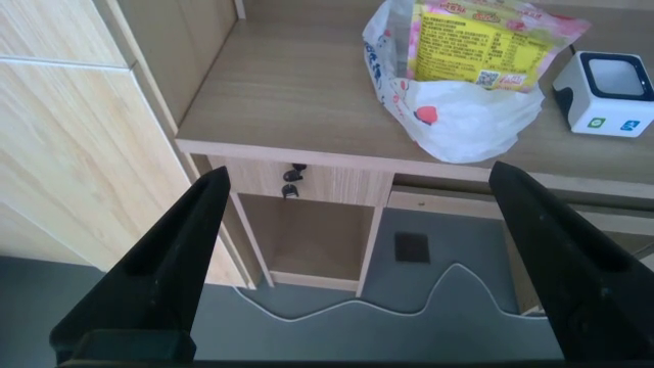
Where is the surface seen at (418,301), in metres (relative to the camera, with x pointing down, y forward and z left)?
(0.332, 1.021, -0.281)

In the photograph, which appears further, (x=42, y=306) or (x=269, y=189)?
(x=42, y=306)

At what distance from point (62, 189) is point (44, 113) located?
0.705ft

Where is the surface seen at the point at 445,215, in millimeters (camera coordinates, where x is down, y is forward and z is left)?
(84, 1182, -419)

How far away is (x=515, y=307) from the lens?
101.0cm

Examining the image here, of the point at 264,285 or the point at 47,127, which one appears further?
the point at 264,285

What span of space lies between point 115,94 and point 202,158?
6.53 inches

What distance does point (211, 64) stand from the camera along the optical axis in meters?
0.567

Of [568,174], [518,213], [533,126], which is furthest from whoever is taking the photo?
[533,126]

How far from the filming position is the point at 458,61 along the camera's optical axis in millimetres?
405

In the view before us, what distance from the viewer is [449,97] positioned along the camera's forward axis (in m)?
0.381

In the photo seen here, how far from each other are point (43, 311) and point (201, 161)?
0.874 meters

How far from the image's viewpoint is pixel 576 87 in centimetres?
47.9

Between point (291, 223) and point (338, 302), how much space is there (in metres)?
0.276

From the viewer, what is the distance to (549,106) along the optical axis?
51.8cm

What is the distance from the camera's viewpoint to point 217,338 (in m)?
0.961

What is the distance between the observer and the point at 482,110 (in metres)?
0.379

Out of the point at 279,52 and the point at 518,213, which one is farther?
the point at 279,52

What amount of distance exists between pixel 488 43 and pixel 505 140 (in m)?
0.127

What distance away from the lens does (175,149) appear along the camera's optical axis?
497mm

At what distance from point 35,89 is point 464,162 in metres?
0.560

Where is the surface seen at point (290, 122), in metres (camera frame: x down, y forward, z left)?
(-0.100, 0.492, 0.050)

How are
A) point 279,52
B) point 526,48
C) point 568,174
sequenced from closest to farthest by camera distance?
point 526,48 < point 568,174 < point 279,52
